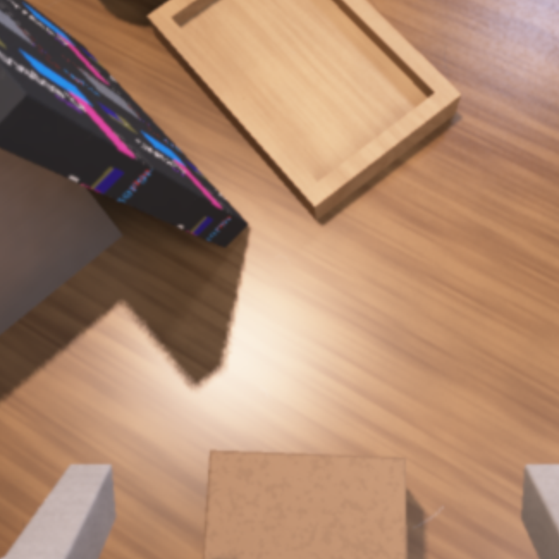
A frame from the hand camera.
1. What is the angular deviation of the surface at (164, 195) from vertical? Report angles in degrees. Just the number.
0
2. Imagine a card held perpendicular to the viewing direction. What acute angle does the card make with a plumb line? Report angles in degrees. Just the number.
73
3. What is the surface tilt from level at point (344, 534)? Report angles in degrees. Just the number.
0
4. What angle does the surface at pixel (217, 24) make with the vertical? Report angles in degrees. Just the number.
90
